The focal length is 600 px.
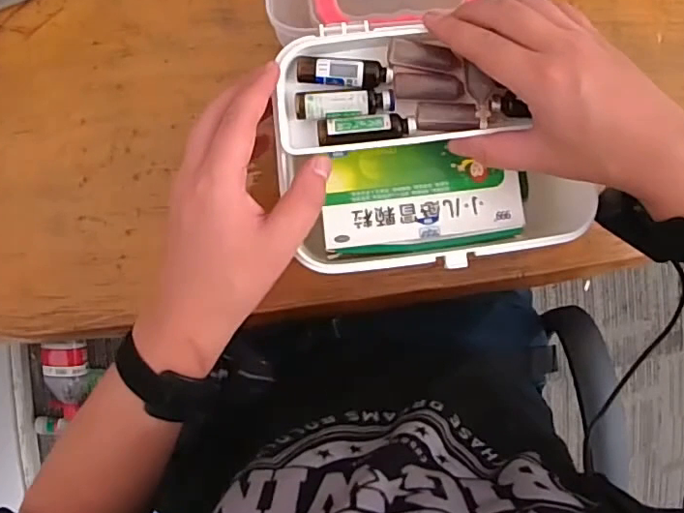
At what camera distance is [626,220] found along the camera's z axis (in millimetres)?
372

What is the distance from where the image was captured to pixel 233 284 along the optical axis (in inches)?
13.52

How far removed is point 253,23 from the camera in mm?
484

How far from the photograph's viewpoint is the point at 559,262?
0.489 meters

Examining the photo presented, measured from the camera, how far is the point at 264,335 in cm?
60.7

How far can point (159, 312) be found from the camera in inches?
14.01

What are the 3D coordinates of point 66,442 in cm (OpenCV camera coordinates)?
(-18.2, 13.4, 36.2)

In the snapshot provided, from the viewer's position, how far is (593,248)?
0.500 m

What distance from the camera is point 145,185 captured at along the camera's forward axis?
0.477m

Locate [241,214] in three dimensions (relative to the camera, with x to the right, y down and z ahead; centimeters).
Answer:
(-5.8, -2.4, 34.0)

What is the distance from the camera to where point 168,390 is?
356 mm
